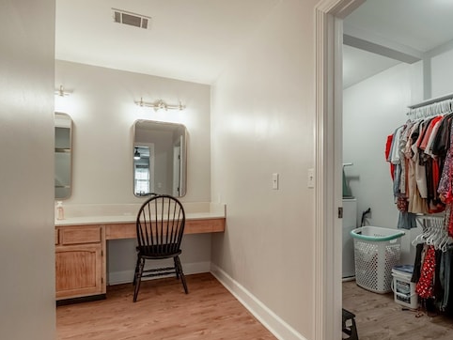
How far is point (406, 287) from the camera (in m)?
2.428
